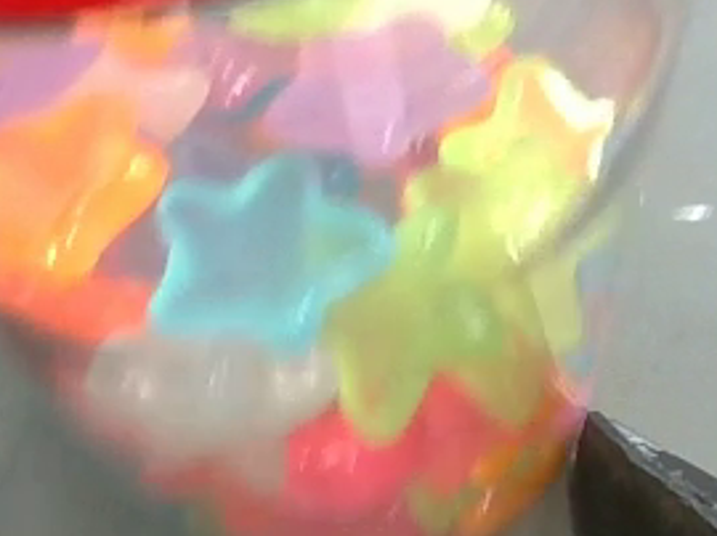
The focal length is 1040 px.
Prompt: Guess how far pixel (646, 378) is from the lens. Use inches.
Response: Close to 6.3 in.

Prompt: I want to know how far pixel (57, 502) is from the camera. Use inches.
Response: Close to 6.3 in.

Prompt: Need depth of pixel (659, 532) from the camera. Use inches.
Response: 4.6 in, roughly.

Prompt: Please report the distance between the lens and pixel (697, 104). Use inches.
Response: It's 7.3 in away.

